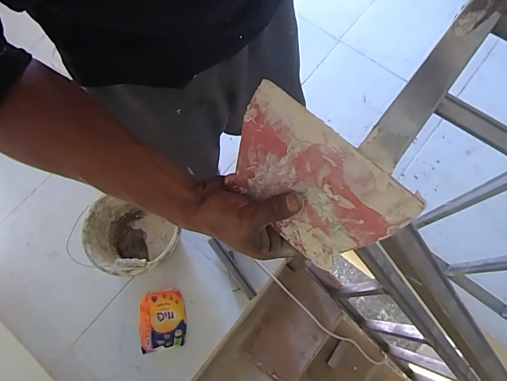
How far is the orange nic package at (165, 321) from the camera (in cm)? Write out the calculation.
Edges: (164, 289), (164, 348)
Actual size ≈ 18.1 cm
Apparent size = 348 - 289 = 59 px
Focal length ≈ 350 px
Depth = focal length * actual size / apparent size = 350 * 18.1 / 59 = 107.4 cm
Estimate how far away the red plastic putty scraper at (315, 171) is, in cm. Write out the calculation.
Edges: (252, 95), (415, 218)
Actual size ≈ 19.2 cm
Apparent size = sqrt((415 - 252)^2 + (218 - 95)^2) = 204 px
Depth = focal length * actual size / apparent size = 350 * 19.2 / 204 = 32.9 cm
